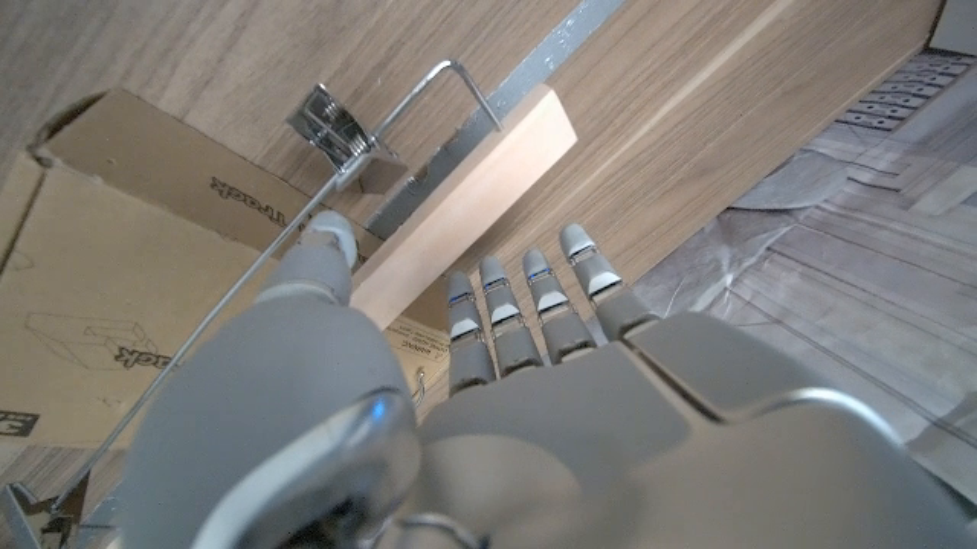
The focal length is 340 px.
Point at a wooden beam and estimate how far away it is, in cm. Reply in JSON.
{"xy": [521, 151], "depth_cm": 14.5}
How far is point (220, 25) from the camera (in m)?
0.147
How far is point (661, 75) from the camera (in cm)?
24.3
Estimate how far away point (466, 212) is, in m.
0.153
